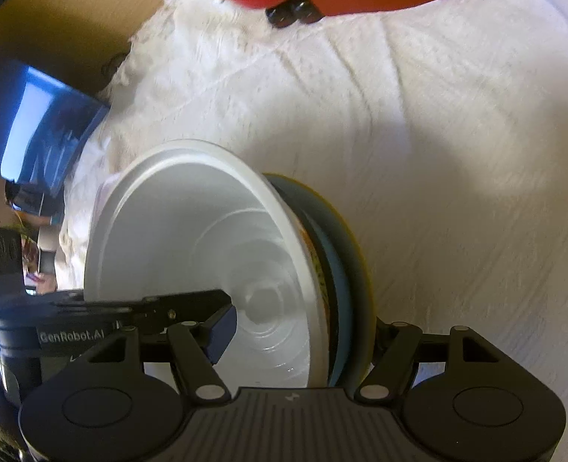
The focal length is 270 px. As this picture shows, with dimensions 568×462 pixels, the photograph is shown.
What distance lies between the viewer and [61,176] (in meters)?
0.672

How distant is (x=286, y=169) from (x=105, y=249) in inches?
6.26

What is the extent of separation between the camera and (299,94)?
24.0 centimetres

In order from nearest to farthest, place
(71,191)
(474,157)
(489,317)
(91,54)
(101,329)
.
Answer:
1. (101,329)
2. (489,317)
3. (474,157)
4. (91,54)
5. (71,191)

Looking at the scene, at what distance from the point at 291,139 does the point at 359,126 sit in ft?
0.209

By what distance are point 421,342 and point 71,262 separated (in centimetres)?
92.8

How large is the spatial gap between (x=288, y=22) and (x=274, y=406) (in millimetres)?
365

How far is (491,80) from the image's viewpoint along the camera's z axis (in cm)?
13.5

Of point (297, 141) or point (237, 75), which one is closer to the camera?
point (297, 141)

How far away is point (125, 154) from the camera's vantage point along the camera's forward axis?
17.29 inches

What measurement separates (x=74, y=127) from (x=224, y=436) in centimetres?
64.1

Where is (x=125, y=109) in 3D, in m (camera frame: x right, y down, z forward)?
(-0.295, -0.228, 0.422)

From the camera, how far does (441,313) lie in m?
0.141

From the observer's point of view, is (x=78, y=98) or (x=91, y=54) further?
(x=91, y=54)

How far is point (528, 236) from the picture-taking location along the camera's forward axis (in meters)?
0.114

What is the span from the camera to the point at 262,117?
0.865 feet

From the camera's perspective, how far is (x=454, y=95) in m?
0.153

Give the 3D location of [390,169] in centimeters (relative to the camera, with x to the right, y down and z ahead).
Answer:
(7.2, -4.2, 17.7)

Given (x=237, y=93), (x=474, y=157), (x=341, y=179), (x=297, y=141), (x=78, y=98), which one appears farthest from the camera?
(x=78, y=98)

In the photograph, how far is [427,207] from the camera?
158 mm

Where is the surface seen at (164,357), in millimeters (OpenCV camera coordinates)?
(-39, 41, 78)
